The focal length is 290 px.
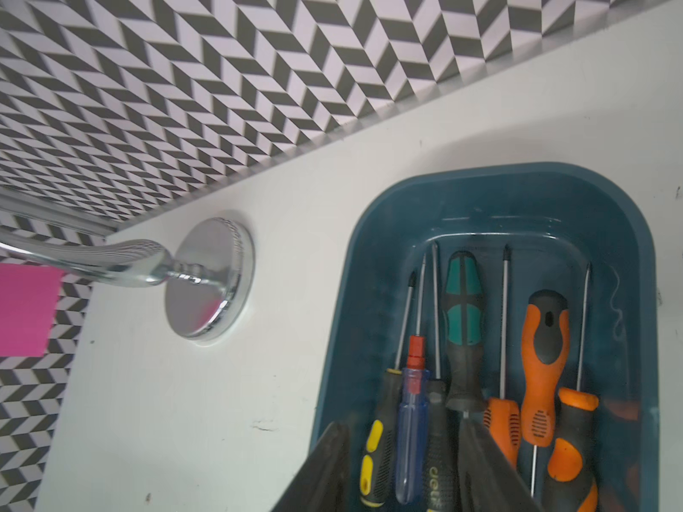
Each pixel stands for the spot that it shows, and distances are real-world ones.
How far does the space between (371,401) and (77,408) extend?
564 millimetres

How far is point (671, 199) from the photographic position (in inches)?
5.97

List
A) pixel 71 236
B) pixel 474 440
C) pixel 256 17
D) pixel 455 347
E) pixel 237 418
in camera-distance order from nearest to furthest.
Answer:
pixel 474 440, pixel 455 347, pixel 256 17, pixel 237 418, pixel 71 236

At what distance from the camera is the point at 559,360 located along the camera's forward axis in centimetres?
14.4

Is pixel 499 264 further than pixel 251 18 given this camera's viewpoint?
No

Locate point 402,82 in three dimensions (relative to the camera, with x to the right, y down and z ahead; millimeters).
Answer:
(64, -164, 289)

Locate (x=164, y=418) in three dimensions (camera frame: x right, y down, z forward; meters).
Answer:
(-0.215, 0.190, 0.386)

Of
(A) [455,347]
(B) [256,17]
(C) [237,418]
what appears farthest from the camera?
(C) [237,418]

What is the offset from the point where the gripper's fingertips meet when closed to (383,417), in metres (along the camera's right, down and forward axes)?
(0.012, 0.052, 0.104)

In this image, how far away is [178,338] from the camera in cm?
41.4

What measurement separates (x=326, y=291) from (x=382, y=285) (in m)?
0.082

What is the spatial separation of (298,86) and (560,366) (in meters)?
0.326

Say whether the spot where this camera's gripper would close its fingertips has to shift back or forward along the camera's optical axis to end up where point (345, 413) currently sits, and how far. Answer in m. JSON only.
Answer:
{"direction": "forward", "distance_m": 0.103}

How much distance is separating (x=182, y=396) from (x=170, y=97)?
0.324 m

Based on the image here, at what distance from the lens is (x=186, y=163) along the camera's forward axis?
457 millimetres

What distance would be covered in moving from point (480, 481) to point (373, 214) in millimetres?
155

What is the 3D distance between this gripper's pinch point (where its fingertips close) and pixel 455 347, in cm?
10.0

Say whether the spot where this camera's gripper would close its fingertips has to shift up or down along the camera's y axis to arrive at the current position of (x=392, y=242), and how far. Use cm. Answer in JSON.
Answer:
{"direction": "up", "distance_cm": 6.3}

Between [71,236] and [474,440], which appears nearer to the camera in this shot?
[474,440]

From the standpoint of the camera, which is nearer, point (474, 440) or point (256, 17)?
point (474, 440)

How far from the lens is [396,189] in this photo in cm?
18.7

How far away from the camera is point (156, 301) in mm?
474

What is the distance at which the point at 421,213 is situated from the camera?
207mm

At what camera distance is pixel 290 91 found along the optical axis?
322 mm

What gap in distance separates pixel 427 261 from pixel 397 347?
0.068 m

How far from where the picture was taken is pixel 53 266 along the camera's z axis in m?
0.282

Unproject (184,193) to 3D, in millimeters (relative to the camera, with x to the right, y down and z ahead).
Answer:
(-259, -98, 531)
